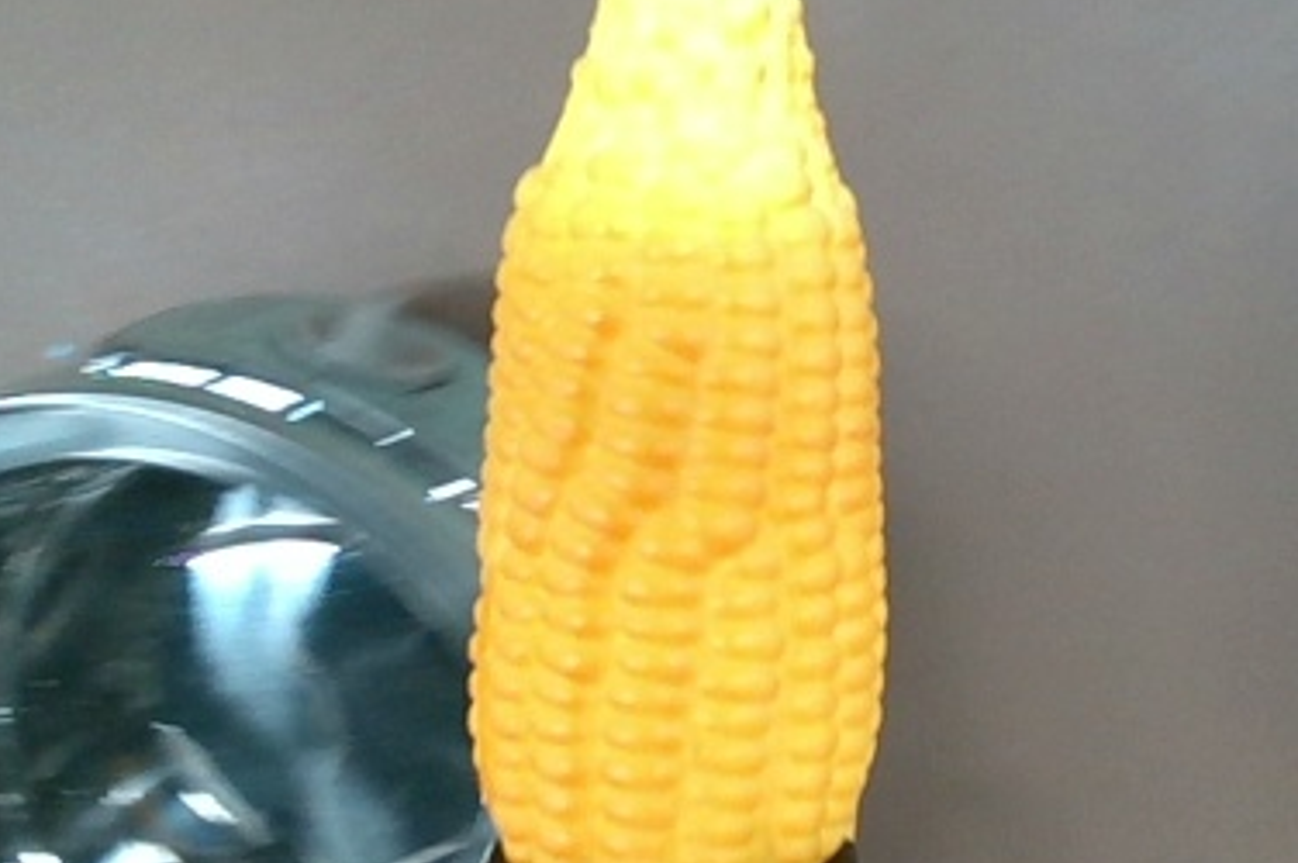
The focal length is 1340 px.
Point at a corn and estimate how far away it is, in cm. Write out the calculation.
Location: (678, 612)
Opposite edges: (481, 541), (882, 541)
Size in pixels = 882 - 481 = 401 px
True size: about 4.0 cm
Distance = focal length * true size / size in pixels = 1340 * 4.0 / 401 = 13.4 cm
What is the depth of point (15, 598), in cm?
34.7
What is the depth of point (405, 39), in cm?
38.8
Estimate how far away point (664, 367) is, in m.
0.121
